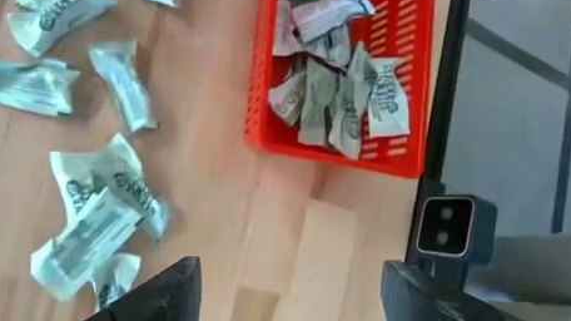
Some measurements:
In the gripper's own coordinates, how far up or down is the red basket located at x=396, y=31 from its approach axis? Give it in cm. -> up 7.6 centimetres
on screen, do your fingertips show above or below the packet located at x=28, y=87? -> below
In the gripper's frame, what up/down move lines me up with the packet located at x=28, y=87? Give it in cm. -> up 4.4 centimetres
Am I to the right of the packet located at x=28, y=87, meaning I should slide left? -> yes
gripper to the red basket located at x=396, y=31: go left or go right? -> right
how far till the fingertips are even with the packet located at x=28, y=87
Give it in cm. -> ~12.9 centimetres
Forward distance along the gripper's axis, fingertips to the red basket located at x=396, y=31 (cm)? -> ~21.1 centimetres
